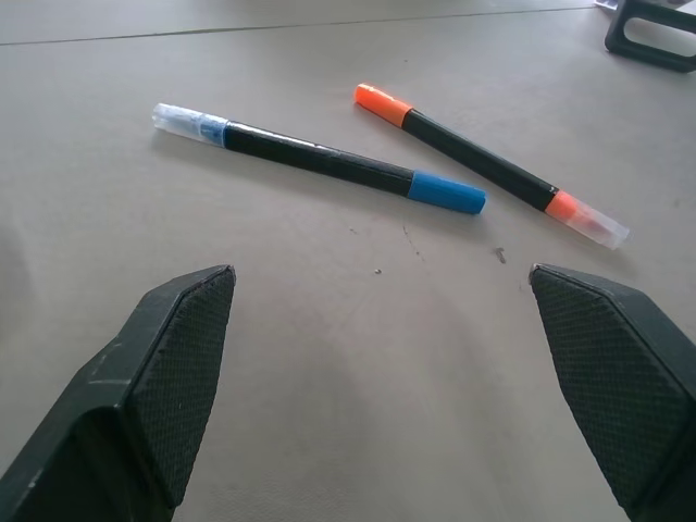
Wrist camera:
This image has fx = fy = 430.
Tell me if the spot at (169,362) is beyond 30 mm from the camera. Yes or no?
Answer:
Yes.
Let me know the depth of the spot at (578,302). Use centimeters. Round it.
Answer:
8 cm.
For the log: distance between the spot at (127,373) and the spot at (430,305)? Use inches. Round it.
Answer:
4 in.
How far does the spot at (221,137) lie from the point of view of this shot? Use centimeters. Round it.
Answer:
17 cm.
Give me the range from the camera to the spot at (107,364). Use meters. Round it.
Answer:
0.06 m.
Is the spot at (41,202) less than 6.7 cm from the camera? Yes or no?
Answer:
No.
